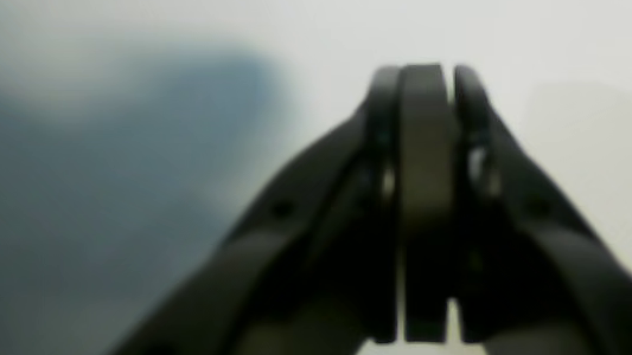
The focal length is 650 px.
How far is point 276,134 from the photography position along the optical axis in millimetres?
175

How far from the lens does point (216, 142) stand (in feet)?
0.600

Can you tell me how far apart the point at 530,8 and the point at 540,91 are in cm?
2.0

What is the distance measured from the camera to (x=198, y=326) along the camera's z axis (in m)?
0.070

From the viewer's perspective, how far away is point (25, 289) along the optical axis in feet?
0.743

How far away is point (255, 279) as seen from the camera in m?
0.075

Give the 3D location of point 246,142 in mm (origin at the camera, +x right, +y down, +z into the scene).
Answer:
(-18, -10, 179)

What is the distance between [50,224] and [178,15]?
0.082 meters

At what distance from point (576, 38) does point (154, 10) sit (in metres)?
0.109

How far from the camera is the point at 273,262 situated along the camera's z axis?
77 mm

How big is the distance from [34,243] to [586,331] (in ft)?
0.630

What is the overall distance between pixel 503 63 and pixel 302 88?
0.169ft

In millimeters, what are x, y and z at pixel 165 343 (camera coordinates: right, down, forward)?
(-14, 16, 68)

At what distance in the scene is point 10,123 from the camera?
0.675 ft

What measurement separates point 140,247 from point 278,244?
5.24 inches

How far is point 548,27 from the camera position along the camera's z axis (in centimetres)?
14.5

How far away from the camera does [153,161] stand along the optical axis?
19.2cm

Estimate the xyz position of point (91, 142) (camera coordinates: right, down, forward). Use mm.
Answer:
(-63, -10, 198)
